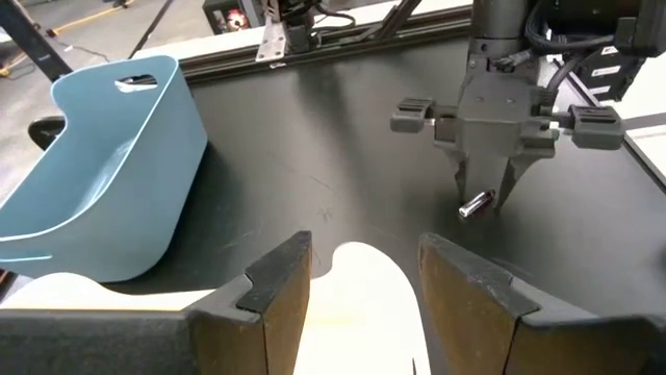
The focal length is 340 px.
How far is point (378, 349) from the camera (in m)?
0.272
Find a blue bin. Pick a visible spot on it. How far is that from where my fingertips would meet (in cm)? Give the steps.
Where the fingertips would meet: at (367, 249), depth ≈ 11.0 cm
Blue bin: at (91, 209), depth ≈ 27.6 cm
Ahead = object depth - fingertip depth = 27.6 - 11.0 = 16.6 cm
Right of the fingertips ≈ -21.3 cm
Down from the fingertips ≈ -0.3 cm
Distance = sqrt(ahead^2 + right^2 + down^2) = sqrt(16.6^2 + (-21.3)^2 + (-0.3)^2) = 27.0 cm
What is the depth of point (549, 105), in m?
0.253
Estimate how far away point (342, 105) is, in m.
0.494
